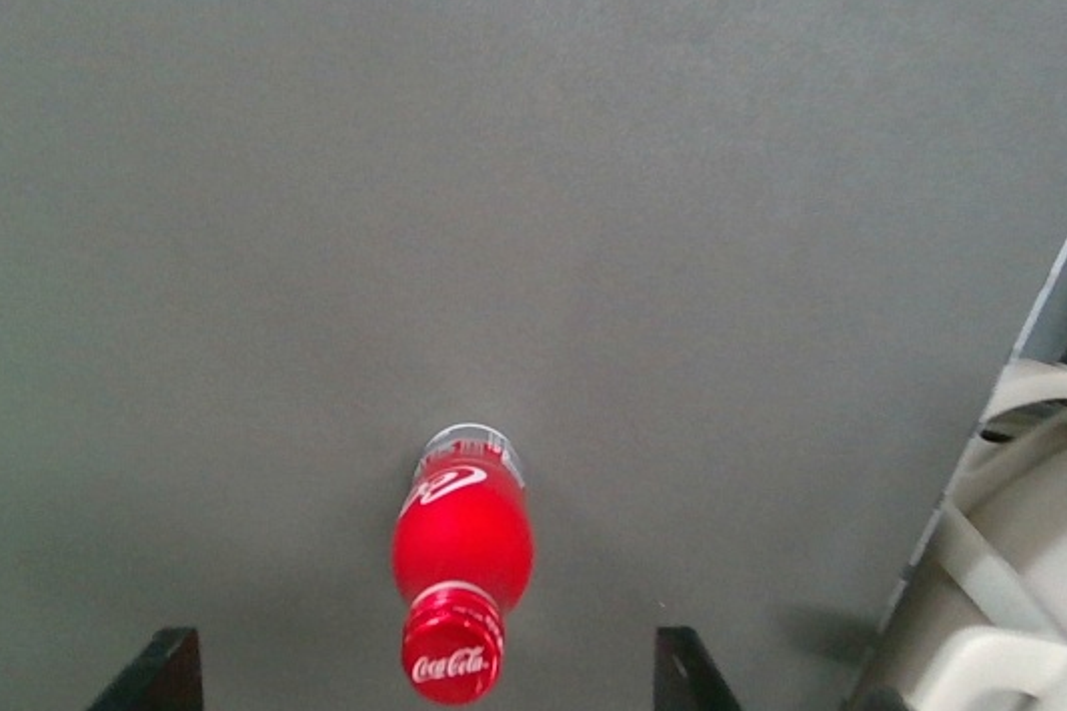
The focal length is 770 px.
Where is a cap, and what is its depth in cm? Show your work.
Position in the image: (451, 643)
Opposite edges: (453, 581), (453, 703)
Size in pixels = 703 - 581 = 122 px
True size ≈ 3.2 cm
Distance from the camera = focal length × true size / size in pixels = 770 × 3.2 / 122 = 20.2 cm
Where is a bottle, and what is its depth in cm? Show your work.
Position in the image: (465, 543)
Opposite edges: (393, 564), (531, 564)
Size in pixels = 531 - 393 = 138 px
True size ≈ 4.5 cm
Distance from the camera = focal length × true size / size in pixels = 770 × 4.5 / 138 = 25.1 cm
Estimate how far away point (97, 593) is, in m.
0.395
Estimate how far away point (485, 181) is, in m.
0.356
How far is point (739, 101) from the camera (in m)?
0.349
